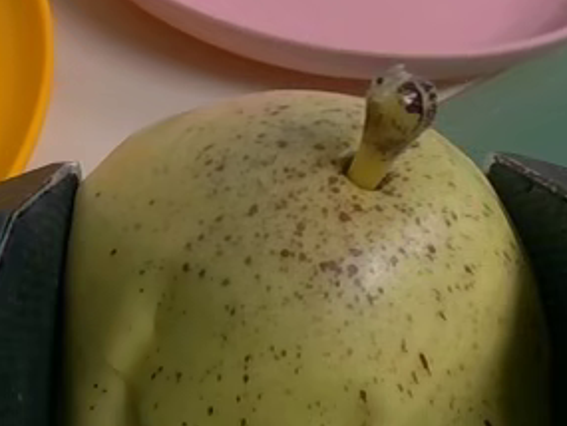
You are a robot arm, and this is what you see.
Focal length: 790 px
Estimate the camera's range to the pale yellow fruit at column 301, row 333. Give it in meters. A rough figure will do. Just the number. 0.07
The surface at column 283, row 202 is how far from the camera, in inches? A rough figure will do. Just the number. 3
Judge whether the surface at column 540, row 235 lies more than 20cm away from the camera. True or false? false
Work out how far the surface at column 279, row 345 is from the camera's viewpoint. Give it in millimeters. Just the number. 73
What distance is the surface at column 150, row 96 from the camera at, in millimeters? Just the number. 198
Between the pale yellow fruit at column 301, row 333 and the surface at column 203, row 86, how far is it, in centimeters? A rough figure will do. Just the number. 14
